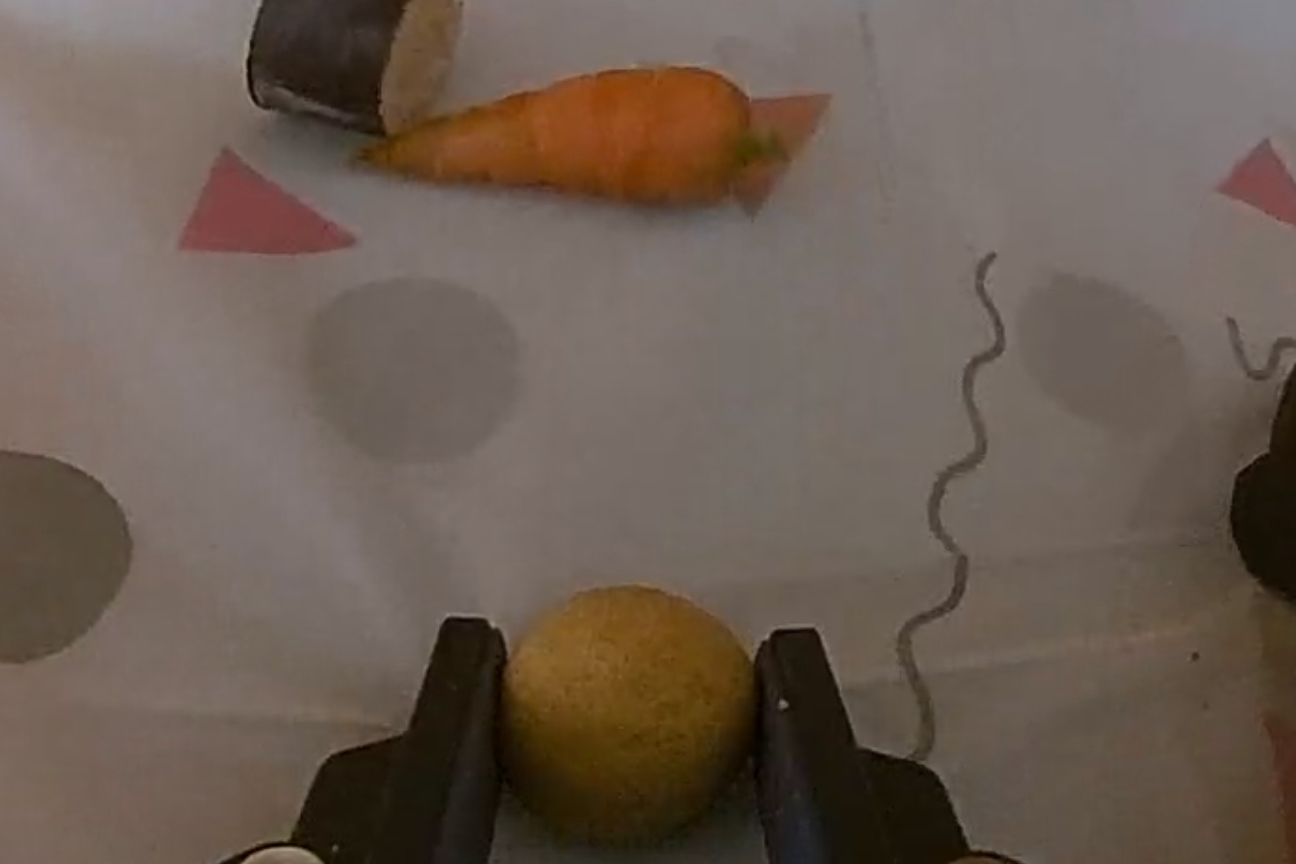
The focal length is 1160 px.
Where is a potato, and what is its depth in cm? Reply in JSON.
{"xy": [626, 688], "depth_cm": 10.4}
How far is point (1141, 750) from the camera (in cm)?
12.2
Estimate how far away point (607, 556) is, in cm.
13.3
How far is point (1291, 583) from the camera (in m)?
0.133
